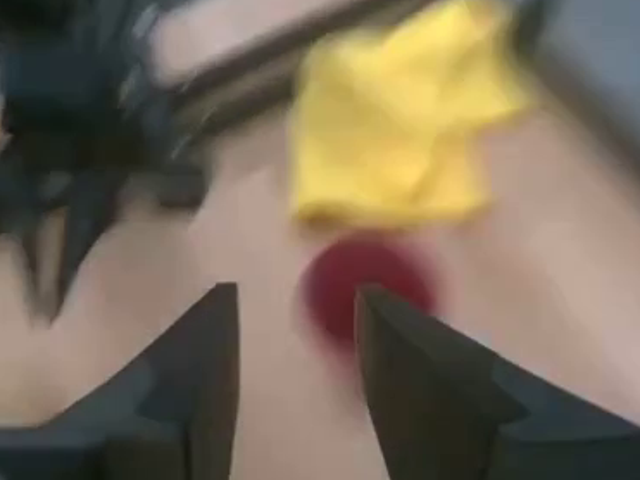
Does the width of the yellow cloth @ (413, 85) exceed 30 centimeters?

no

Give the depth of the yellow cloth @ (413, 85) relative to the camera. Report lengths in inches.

Around 19.2 inches.

